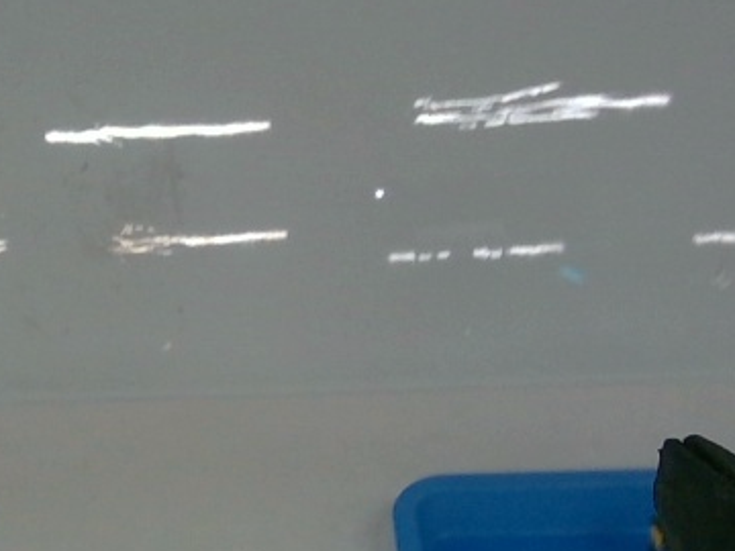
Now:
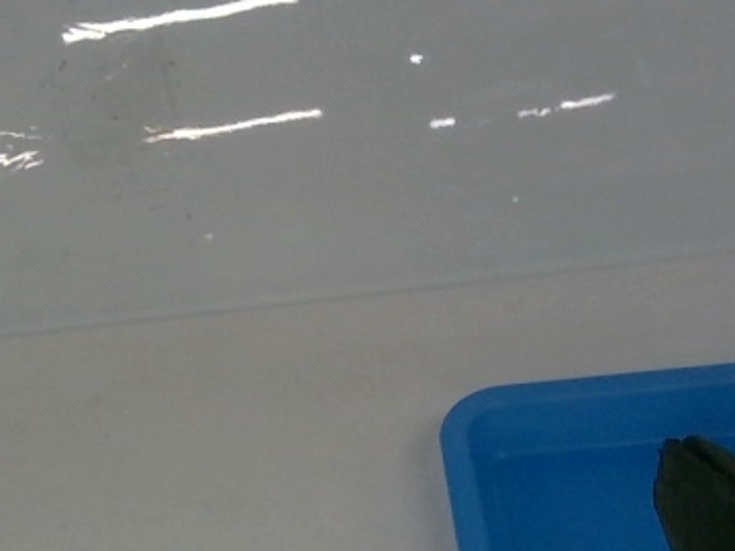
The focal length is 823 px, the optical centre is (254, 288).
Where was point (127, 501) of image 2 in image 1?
out of view
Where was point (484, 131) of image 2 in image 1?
[442, 264]
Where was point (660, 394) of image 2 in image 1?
[579, 492]
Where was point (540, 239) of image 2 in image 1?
[485, 357]
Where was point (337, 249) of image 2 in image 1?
[310, 351]
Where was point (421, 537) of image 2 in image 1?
out of view
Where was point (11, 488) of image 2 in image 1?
[1, 537]
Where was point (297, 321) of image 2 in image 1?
[269, 410]
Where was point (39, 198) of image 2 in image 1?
[48, 280]
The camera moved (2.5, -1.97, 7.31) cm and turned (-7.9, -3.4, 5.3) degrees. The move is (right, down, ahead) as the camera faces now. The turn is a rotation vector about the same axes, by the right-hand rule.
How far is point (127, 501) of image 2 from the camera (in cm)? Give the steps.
In image 1: out of view, so can't triangulate
Depth by eye ≈ 46.9 cm
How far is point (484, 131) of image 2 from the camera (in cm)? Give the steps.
In image 1: (442, 264)
Lens distortion: small
Corrected for the turn = (442, 264) rotated by (7.9, 3.4, -5.3) degrees = (489, 128)
Parallax in x = 489 − 484 = 5 px, too small to triangulate
Depth by eye ≈ 55.6 cm
